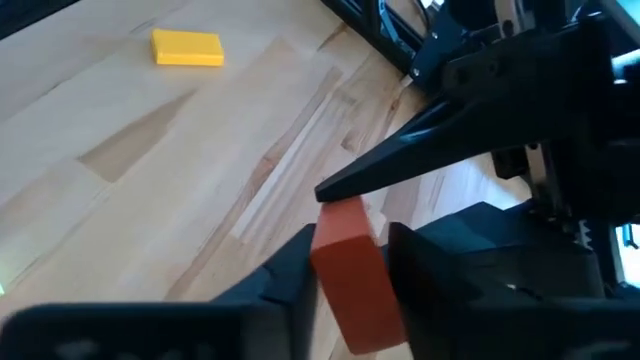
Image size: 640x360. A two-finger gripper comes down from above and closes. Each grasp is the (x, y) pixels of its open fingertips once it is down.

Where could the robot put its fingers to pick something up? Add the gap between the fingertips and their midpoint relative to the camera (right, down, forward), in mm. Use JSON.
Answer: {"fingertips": [[181, 24], [204, 83]], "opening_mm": 71, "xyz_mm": [-133, -127, 321]}

